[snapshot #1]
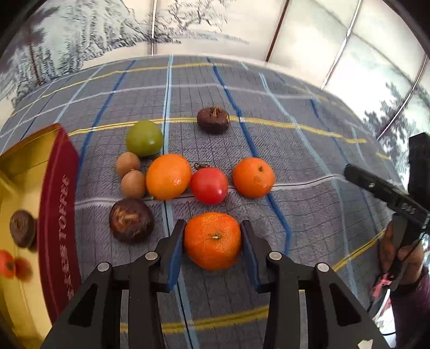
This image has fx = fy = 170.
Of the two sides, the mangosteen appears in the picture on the left.
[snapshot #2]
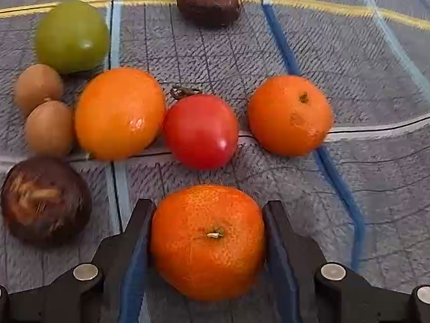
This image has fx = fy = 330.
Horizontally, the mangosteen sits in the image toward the left.
